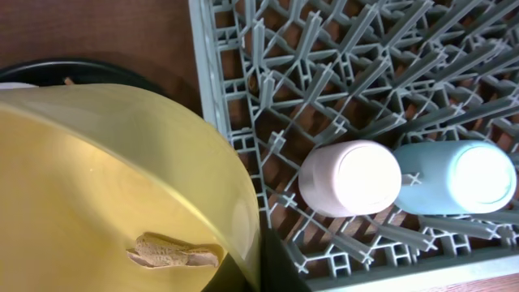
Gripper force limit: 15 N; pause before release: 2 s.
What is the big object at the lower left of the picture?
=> It is a pale yellow bowl, seen very close to the camera.
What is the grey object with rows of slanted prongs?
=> A dish rack
Let me check the distance from the pink cup at pixel (349, 178) to the blue cup at pixel (454, 176).
=> 8.5cm
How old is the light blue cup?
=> Can't tell from the photo
Width of the pink cup at pixel (349, 178) please.
=> 5.7cm
Let me know the length of the pink cup at pixel (349, 178).
=> 9.7cm
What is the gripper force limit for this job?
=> The gripper force limit is 15 N.
